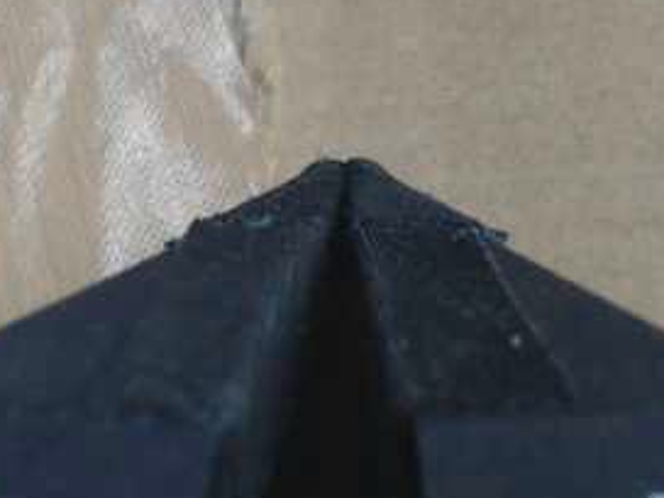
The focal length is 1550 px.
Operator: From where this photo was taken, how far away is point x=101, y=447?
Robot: It's roughly 7.1 centimetres from the lens.
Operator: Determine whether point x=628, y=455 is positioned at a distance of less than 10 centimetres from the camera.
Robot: Yes.
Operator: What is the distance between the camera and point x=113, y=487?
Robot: The camera is 6.9 centimetres from point x=113, y=487.
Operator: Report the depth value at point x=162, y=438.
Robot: Close to 7.2 centimetres.
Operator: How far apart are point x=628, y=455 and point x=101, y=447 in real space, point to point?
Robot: My estimate is 2.4 centimetres.
